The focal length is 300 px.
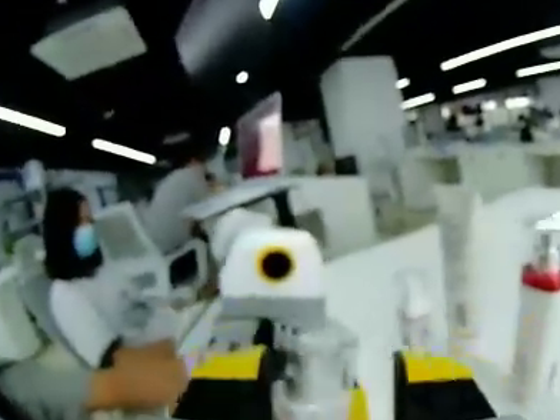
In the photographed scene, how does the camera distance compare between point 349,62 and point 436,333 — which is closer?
point 436,333

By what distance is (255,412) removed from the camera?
0.218ft

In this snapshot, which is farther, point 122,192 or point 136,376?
point 122,192

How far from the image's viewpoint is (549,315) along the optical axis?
141 millimetres

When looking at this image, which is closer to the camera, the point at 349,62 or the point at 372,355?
the point at 372,355

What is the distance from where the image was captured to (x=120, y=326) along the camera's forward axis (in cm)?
81.6

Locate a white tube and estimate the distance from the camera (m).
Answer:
(459,256), 0.237 m

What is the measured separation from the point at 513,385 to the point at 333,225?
199.8cm

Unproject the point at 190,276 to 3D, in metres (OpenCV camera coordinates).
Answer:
(-0.467, 0.332, 1.494)

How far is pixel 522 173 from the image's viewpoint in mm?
1958

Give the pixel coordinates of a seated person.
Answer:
[69,269]

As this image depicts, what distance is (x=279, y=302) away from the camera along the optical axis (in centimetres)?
20.5

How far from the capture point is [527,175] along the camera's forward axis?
1915mm

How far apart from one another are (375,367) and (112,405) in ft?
1.176

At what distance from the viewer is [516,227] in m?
0.536

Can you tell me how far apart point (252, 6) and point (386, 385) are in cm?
77.7

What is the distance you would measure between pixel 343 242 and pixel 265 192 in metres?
1.492

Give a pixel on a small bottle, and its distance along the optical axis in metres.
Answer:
(415, 305), 0.234 metres

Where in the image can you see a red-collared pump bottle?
[540,306]

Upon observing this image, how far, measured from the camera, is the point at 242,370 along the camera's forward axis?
0.089 metres

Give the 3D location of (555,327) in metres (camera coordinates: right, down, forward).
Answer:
(0.195, 0.087, 0.140)
